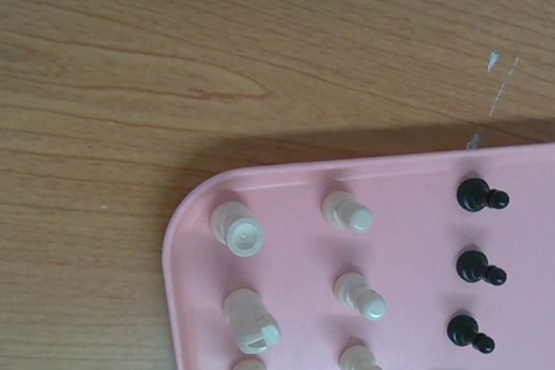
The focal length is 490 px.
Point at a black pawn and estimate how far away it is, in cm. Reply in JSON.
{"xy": [472, 264], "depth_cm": 23.0}
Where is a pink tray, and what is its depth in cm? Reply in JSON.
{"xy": [553, 240], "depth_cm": 24.6}
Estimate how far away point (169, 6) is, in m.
0.174
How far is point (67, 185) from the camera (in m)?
0.178
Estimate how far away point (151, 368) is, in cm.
20.3
